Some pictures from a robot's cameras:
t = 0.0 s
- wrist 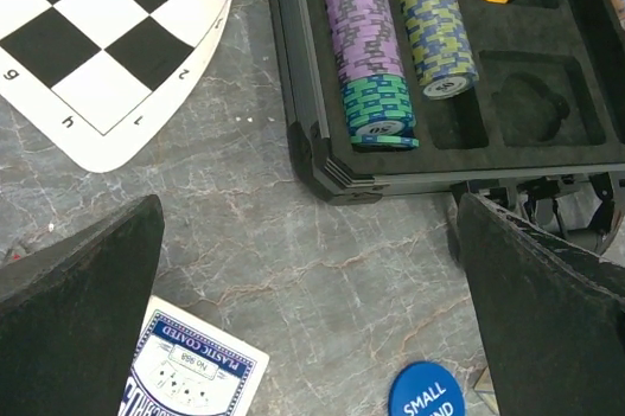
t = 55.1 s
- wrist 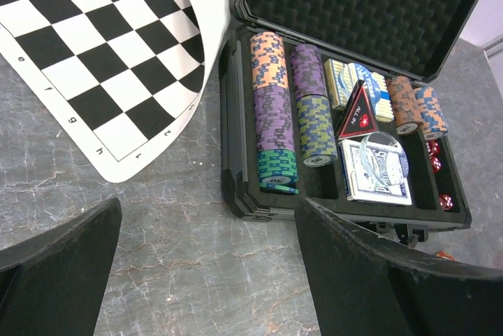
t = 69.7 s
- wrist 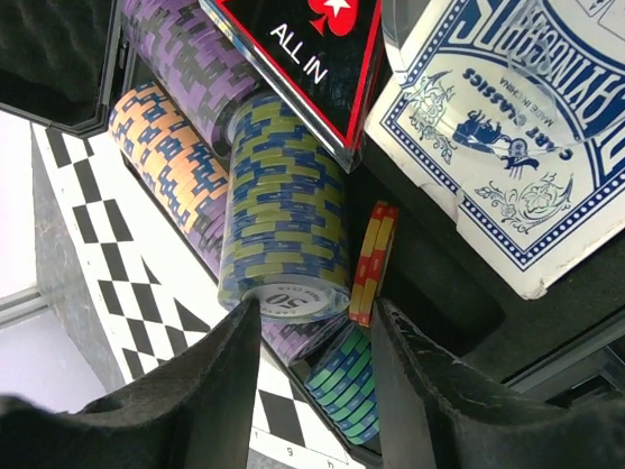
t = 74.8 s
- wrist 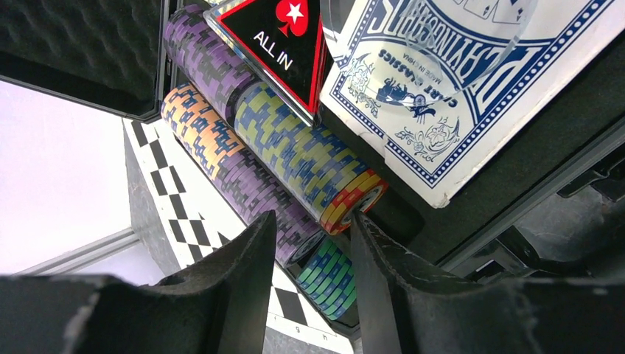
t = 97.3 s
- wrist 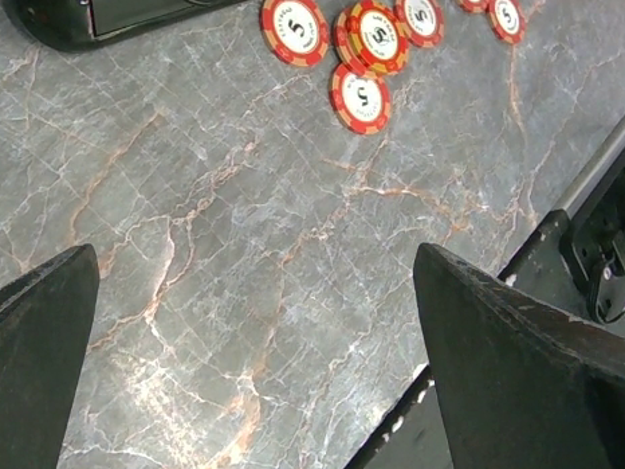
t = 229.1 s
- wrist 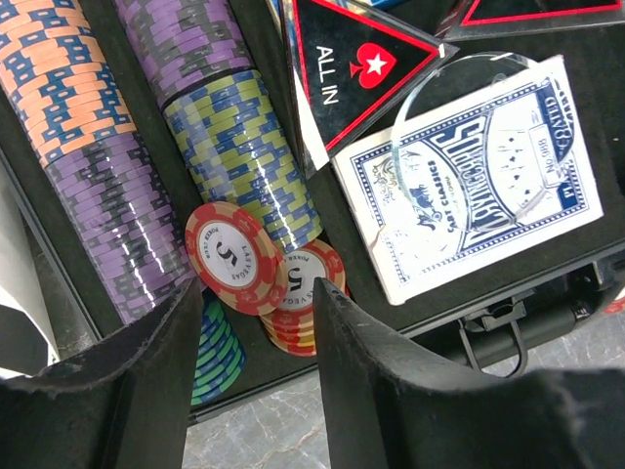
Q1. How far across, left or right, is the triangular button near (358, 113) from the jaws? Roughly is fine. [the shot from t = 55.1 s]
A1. About 6 in right, I think.

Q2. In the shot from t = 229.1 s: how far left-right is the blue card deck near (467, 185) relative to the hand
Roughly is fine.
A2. 3 in right or so.

